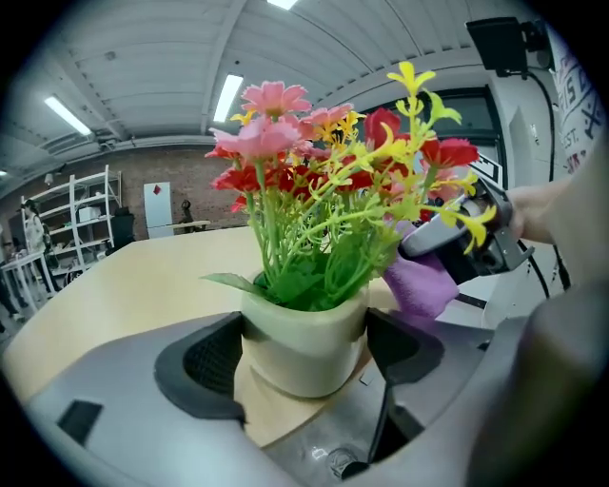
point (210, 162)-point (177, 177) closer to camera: Point (177, 177)
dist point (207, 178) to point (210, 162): 1.4 feet
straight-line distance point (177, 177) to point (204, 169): 2.2 feet
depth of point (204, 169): 9.7 feet
